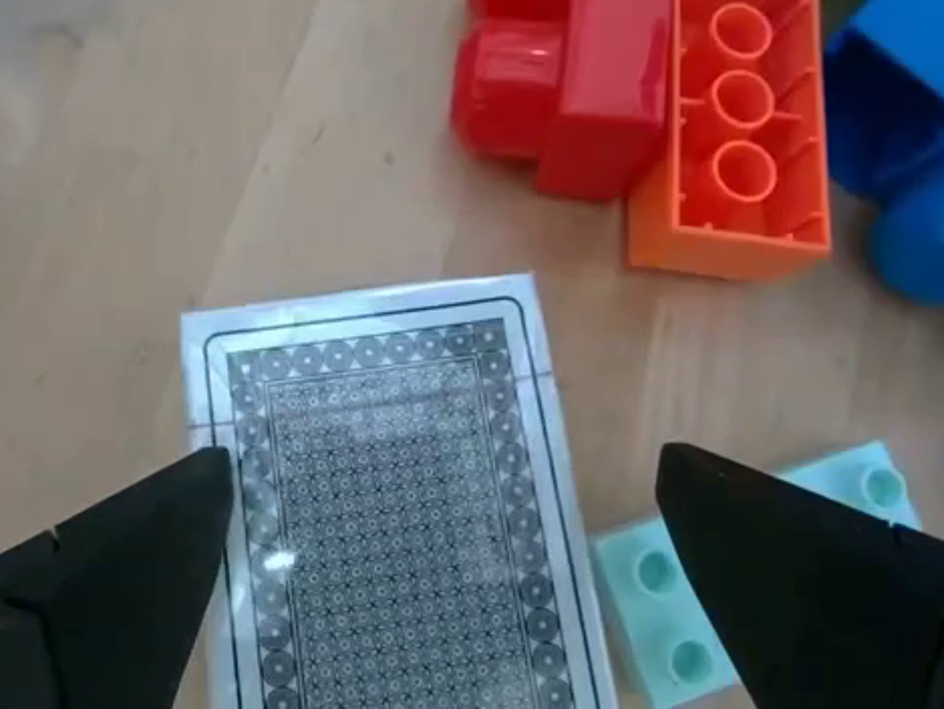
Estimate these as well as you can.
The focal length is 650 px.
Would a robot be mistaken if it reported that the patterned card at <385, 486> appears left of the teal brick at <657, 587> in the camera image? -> no
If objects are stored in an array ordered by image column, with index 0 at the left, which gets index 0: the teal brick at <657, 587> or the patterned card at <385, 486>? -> the patterned card
